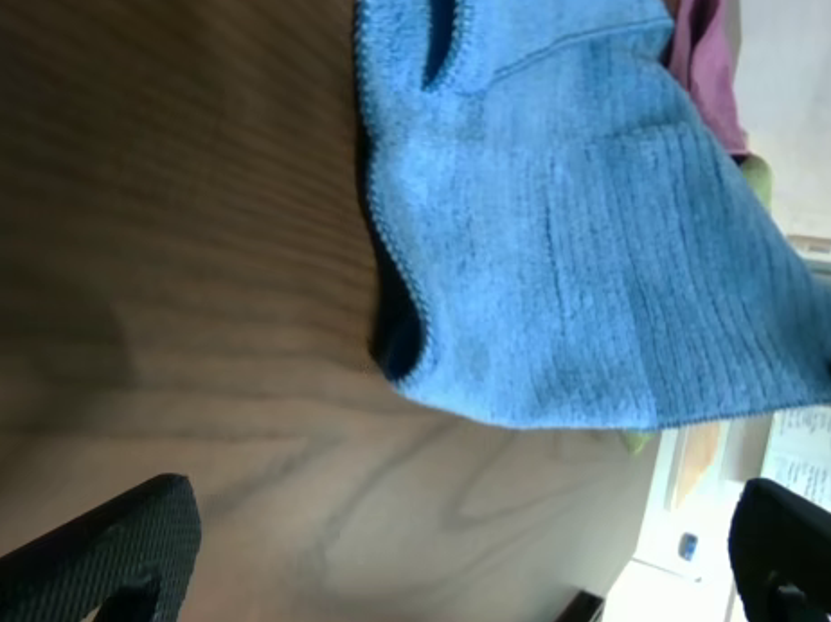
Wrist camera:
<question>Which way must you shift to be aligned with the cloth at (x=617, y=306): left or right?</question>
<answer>Right</answer>
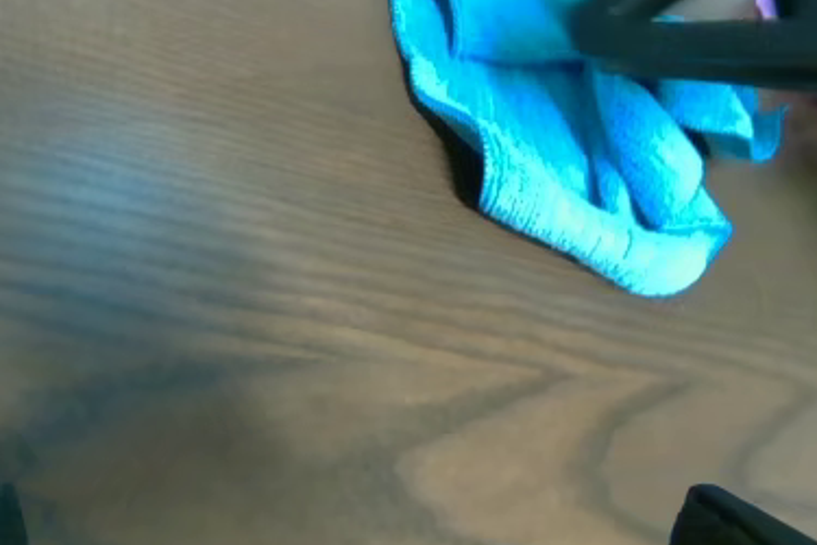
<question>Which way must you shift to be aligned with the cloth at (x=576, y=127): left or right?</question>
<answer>Right</answer>
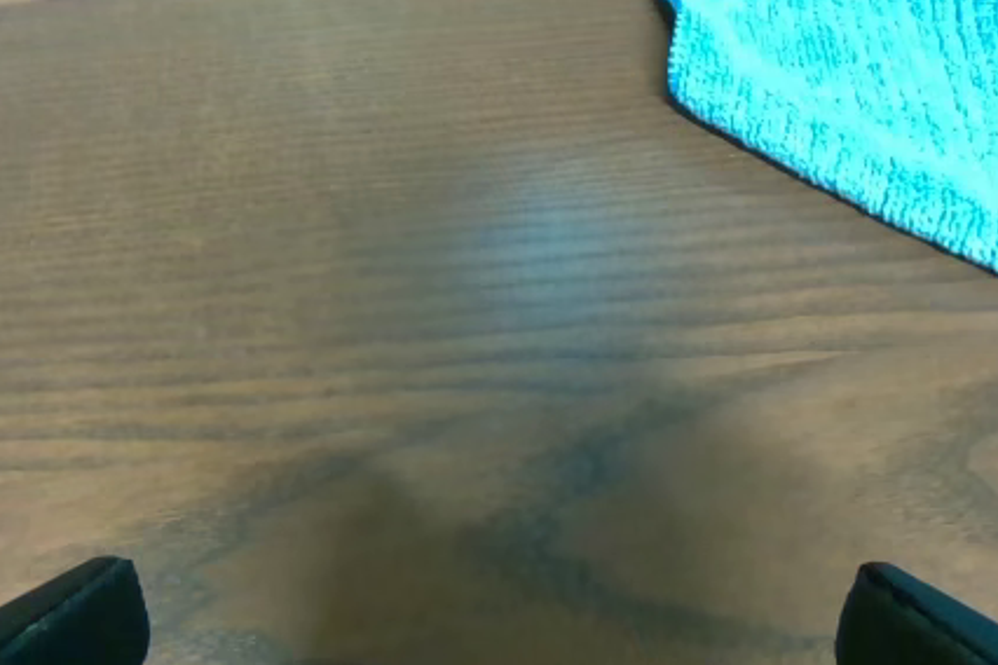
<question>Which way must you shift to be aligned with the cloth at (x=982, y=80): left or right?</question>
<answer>Right</answer>
